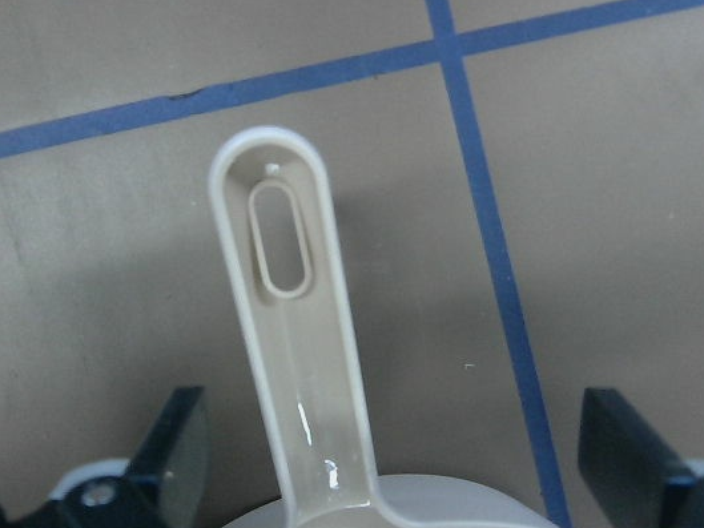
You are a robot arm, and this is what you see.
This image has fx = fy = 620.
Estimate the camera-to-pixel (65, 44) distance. 242 millimeters
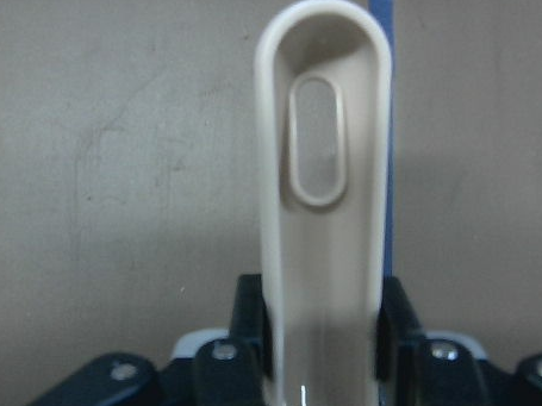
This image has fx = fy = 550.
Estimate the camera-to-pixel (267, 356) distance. 138 millimeters
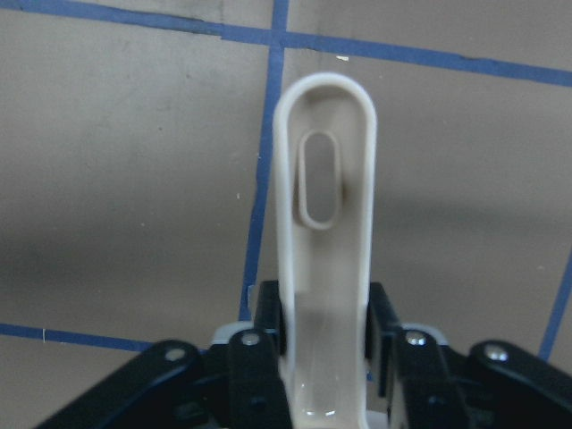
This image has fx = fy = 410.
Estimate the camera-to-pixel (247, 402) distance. 84 millimeters
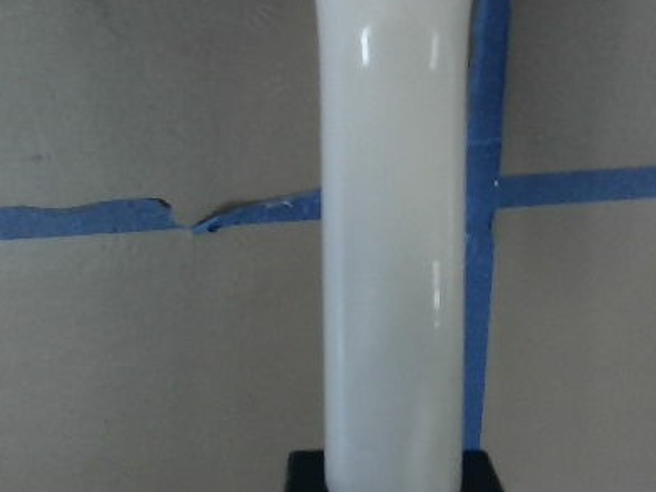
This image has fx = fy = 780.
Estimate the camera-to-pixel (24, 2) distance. 178 millimeters
